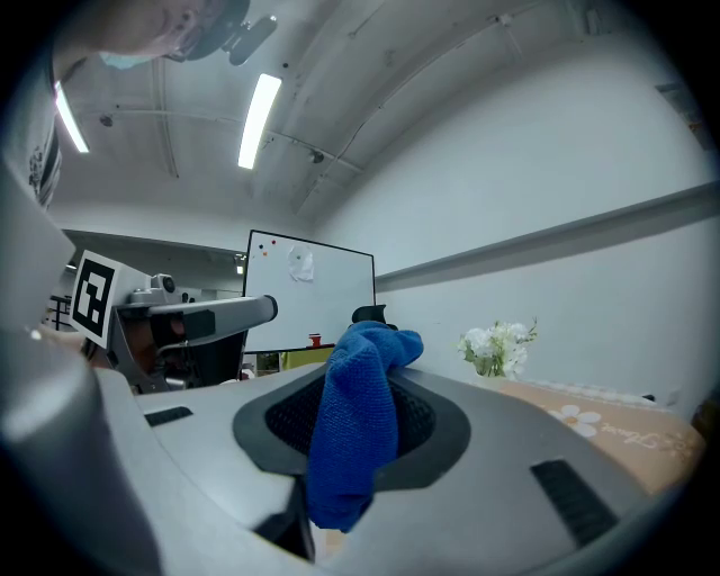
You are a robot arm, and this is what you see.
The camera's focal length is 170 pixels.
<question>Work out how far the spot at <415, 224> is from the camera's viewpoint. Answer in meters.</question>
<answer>Approx. 1.43 m.</answer>
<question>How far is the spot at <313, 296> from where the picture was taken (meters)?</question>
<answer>Approx. 1.34 m.</answer>
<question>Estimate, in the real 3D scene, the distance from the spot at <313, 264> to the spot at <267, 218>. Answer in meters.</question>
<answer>Approx. 2.25 m.</answer>
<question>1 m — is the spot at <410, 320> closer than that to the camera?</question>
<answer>No.</answer>
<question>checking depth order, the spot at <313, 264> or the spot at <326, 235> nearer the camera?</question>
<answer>The spot at <313, 264>.</answer>
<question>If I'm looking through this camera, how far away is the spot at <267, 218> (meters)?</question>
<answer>Approx. 2.85 m.</answer>
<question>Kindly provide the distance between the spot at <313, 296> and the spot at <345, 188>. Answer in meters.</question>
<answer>Approx. 2.02 m.</answer>
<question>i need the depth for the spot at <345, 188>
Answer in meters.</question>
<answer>Approx. 2.51 m.</answer>
